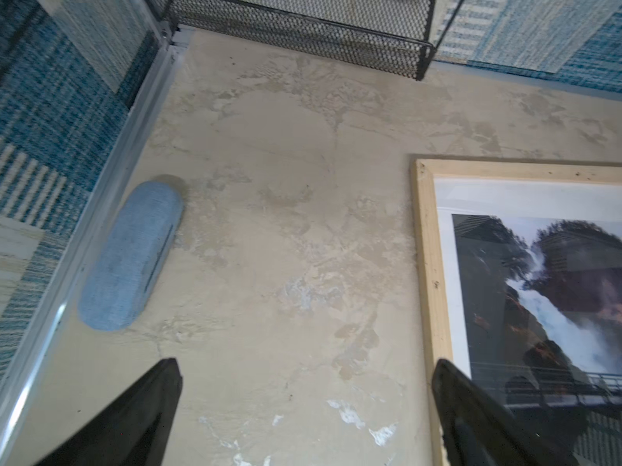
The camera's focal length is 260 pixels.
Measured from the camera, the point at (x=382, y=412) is 27.6 centimeters away.
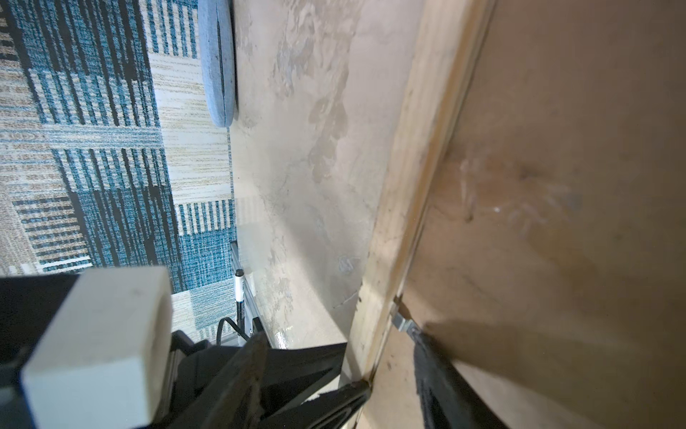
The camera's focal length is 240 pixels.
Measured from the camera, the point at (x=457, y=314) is 8.4 centimeters away.
